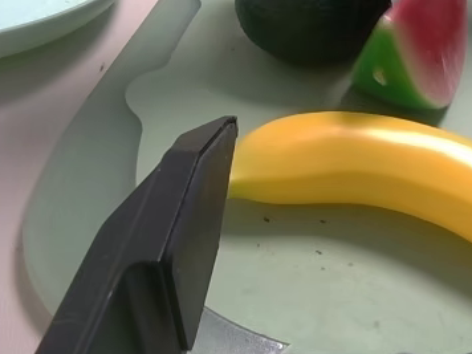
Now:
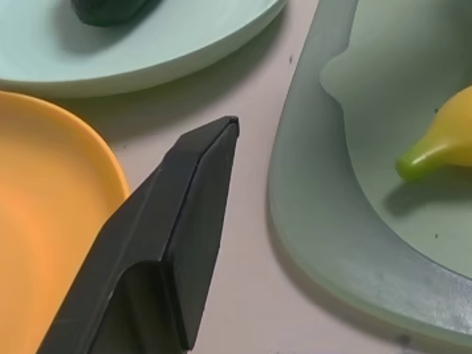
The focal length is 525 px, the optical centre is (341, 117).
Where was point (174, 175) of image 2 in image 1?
on the gripper
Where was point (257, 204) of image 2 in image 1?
[10, 221]
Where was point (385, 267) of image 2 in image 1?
hidden
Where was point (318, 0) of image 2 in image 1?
[150, 11]
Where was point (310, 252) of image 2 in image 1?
[58, 282]
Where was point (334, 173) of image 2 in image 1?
[114, 194]
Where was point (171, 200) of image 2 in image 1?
on the gripper
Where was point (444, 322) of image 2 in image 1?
out of view
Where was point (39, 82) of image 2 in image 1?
out of view
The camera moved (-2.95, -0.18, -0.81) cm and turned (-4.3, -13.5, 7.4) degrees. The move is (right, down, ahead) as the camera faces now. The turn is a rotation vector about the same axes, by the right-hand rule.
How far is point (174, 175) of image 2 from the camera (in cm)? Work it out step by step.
Same point in image 1: it moves with the camera, so can't triangulate
Depth by eye ≈ 9.7 cm
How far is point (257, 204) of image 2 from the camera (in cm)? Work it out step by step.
Same point in image 1: (10, 221)
Lens distortion: small
With the camera's turn undone = (10, 221) rotated by (4.3, 13.5, -7.4) degrees = (177, 201)
Disparity in x = 177 − 257 = -80 px
Pixels from centre = 177 − 341 = -164 px
Depth = (focal length × move right − pixels from centre × move ahead) ÷ disparity = (525 × (-2.95) − (-164) × (-0.81)) ÷ (-80) = (-1548.75 − 132.84) ÷ (-80) = -1681.59 ÷ (-80) = 21.0 cm
